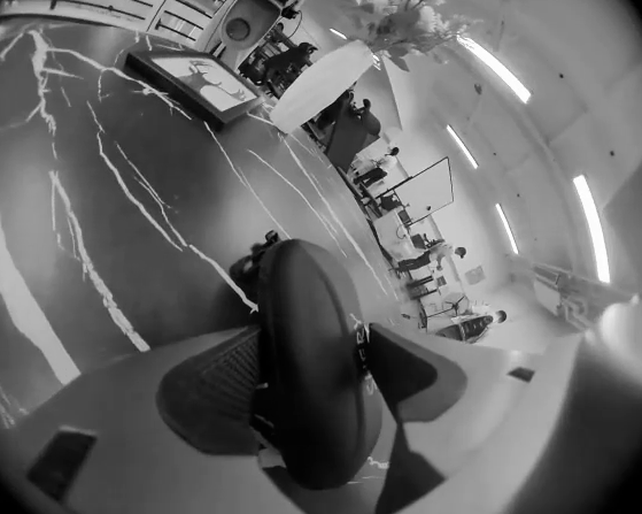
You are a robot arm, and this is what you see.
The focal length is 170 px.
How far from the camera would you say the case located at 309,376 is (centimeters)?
9.2
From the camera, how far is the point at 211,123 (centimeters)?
13.4
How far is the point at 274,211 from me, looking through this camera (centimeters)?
17.2
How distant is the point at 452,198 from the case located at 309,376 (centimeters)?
366.6
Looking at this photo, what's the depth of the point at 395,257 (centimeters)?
167.2
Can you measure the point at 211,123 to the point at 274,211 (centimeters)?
12.3
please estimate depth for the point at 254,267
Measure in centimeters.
12.7
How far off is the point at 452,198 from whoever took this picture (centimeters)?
262.8
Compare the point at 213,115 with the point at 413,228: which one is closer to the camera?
point at 213,115
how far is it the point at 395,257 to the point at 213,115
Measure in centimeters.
177.3
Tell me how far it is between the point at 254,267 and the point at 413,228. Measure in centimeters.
576.1
